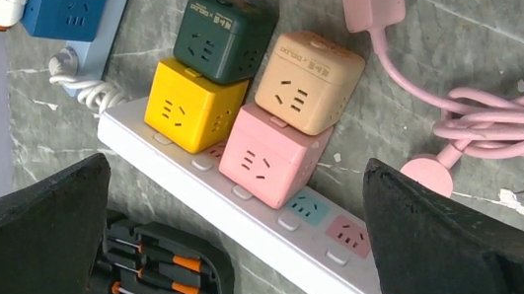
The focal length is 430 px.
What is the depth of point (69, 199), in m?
0.116
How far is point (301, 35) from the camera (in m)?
0.314
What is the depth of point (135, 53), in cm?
44.4
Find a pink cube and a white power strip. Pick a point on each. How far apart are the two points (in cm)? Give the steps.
Pink cube: pixel (270, 155), depth ≈ 31.1 cm
White power strip: pixel (308, 237), depth ≈ 30.8 cm
Difference in the image plane ≈ 6.5 cm
Depth difference = 31.1 - 30.8 = 0.3 cm
Total distance = √(difference in the image plane² + depth difference²) = √(6.5² + 0.3²) = 6.5 cm
